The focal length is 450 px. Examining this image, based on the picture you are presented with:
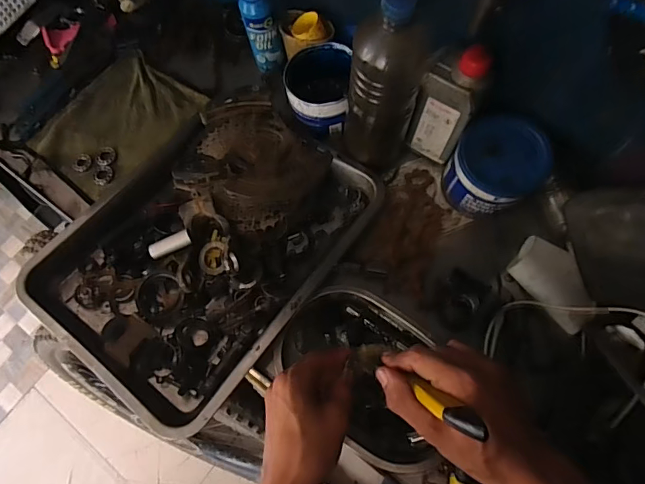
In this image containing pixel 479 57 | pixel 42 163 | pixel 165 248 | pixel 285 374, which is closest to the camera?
pixel 285 374

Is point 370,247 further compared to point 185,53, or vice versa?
point 185,53

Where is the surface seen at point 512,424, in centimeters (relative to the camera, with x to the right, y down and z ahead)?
(14.7, 14.3, 36.7)

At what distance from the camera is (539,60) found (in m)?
0.500

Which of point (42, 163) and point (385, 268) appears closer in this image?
point (385, 268)

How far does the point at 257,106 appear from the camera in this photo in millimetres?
597

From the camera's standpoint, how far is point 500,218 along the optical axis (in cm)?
61.5

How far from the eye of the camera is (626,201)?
47.8cm

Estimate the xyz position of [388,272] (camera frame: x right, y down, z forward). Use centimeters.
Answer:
(8.2, 3.9, 58.0)

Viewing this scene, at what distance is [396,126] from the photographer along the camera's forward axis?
0.536 metres

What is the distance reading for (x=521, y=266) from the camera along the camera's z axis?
0.556 m

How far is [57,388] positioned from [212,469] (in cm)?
54.5

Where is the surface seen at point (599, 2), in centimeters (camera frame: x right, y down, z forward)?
(22.9, -19.9, 39.7)

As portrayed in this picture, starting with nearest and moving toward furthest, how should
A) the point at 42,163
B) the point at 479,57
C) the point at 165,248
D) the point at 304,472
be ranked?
the point at 304,472 < the point at 479,57 < the point at 165,248 < the point at 42,163

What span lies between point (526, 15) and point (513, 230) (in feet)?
0.860

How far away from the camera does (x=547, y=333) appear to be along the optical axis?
1.873 ft

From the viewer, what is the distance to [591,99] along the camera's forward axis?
51.6 centimetres

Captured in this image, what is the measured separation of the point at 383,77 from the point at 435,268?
0.254 meters

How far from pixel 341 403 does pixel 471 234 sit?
30.8 centimetres

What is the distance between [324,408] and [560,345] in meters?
0.323

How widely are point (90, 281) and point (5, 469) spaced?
3.769 feet

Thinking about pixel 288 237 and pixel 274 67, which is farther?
pixel 274 67

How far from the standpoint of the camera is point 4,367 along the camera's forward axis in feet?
4.403
